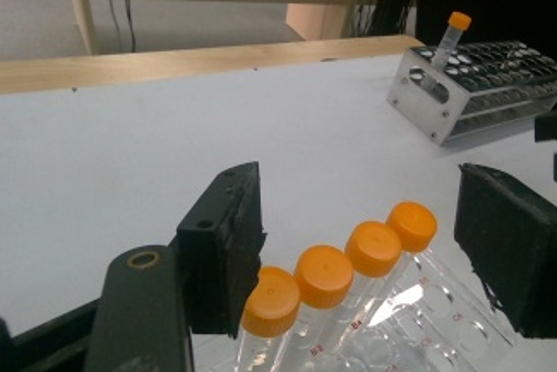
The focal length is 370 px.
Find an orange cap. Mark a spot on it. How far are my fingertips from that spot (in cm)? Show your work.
Where the fingertips would meet: at (354, 191), depth ~ 11.2 cm
Orange cap: at (273, 302), depth ~ 12.3 cm
Forward = object depth - fingertip depth = 12.3 - 11.2 = 1.1 cm
Right of the fingertips ~ -2.6 cm
Down from the fingertips ~ 3.7 cm
Total distance = sqrt(forward**2 + right**2 + down**2) = sqrt(1.1**2 + (-2.6)**2 + 3.7**2) = 4.7 cm
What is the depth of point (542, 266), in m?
0.074
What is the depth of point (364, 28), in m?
1.781
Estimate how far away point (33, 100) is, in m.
0.342
